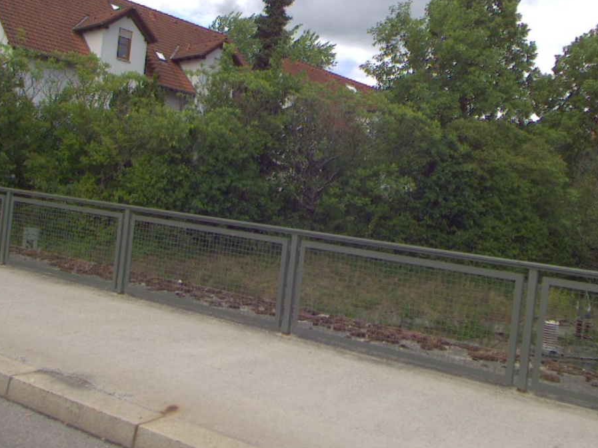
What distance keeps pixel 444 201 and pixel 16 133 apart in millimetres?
14336

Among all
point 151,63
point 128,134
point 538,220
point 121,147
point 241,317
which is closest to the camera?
point 241,317

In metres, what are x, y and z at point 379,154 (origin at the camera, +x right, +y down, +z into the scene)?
(2.87, -2.37, 23.33)

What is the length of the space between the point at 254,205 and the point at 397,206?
5343 millimetres

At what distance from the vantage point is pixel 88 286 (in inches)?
349

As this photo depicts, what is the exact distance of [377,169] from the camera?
902 inches

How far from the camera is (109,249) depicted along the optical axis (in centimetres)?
2112

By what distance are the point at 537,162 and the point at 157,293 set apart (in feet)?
65.3

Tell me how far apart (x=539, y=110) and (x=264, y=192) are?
13.7m

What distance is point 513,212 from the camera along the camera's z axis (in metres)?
24.6

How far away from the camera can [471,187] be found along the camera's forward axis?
78.7 ft

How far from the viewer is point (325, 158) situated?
22724 millimetres

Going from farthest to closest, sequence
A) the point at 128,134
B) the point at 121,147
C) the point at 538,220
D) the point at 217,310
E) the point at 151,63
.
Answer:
the point at 151,63
the point at 538,220
the point at 128,134
the point at 121,147
the point at 217,310

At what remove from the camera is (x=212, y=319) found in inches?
299

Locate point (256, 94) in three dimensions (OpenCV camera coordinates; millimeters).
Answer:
(-1646, -4812, 25319)

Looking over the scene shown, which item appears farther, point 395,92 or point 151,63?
point 151,63

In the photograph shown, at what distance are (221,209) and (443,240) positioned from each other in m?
8.27

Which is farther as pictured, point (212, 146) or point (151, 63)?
point (151, 63)

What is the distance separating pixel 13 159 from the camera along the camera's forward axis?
20327 millimetres

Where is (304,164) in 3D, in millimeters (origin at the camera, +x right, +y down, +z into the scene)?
(194, -2063, 23545)

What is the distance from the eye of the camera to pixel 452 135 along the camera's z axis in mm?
23578

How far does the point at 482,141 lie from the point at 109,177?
13040mm

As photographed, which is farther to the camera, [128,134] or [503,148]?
[503,148]
